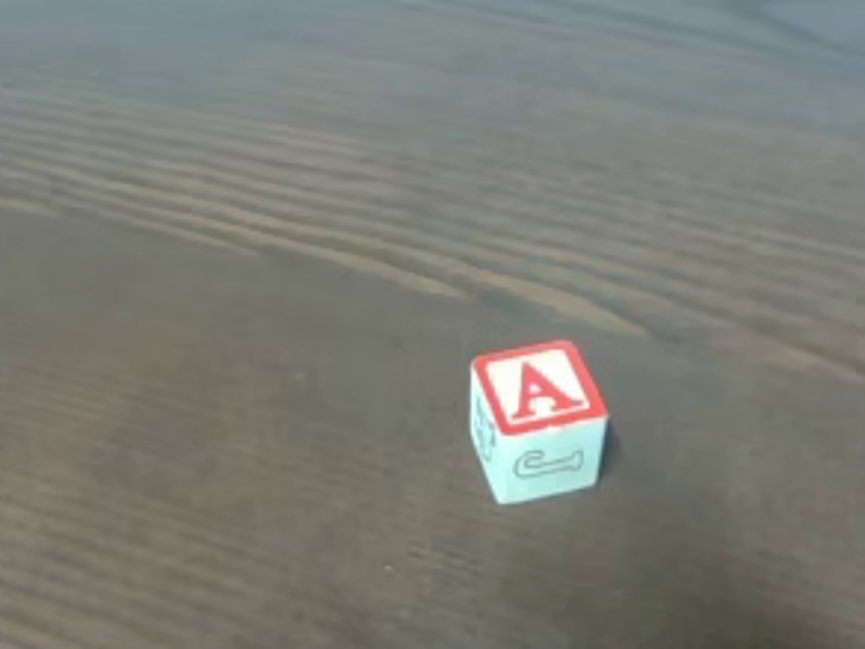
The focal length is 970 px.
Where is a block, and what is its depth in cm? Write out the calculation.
Position in the image: (540, 413)
Edges: (525, 347), (551, 492)
Apparent size = sqrt((551 - 525)^2 + (492 - 347)^2) = 147 px
Actual size ≈ 4.1 cm
Depth = focal length * actual size / apparent size = 970 * 4.1 / 147 = 27.1 cm
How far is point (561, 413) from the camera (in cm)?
25.2
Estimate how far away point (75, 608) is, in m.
0.243
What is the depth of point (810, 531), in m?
0.264
